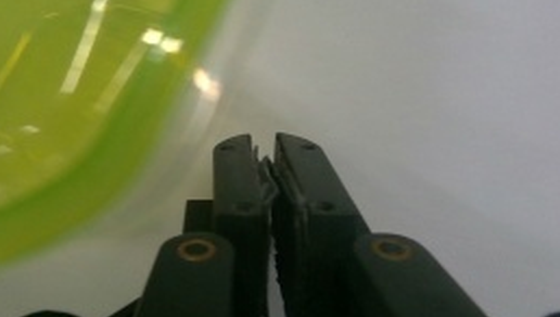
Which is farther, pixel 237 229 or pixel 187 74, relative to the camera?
pixel 187 74

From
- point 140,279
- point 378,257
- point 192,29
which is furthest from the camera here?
point 192,29

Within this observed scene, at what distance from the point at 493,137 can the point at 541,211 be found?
2.0 centimetres

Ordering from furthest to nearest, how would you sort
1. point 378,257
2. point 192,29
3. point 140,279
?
point 192,29, point 140,279, point 378,257

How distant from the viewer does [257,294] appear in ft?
0.26

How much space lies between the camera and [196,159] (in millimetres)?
110

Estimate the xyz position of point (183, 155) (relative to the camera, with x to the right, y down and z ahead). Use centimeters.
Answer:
(-2.3, -0.1, 11.1)

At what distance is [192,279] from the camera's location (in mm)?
65

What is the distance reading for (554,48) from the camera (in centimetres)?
12.8

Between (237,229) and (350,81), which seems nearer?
(237,229)

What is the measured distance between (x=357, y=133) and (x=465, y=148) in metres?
0.03

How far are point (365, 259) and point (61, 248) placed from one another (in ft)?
0.29

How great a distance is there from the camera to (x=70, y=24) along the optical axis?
0.467ft

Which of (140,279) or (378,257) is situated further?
(140,279)

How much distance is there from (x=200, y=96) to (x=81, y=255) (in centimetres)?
5.3

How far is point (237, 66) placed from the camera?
0.439 ft

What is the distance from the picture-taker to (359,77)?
13.0 centimetres

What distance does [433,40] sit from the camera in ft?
0.43

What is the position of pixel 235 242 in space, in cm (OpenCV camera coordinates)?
(-0.7, 1.4, 7.7)

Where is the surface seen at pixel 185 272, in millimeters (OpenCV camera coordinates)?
(-13, 16, 66)

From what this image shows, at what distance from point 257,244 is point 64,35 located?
10.5cm

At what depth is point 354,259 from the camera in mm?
71

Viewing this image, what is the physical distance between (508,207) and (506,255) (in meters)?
0.01
